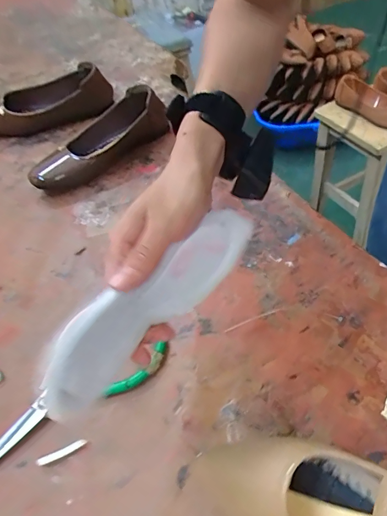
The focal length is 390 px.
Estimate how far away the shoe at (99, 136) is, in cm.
59.5
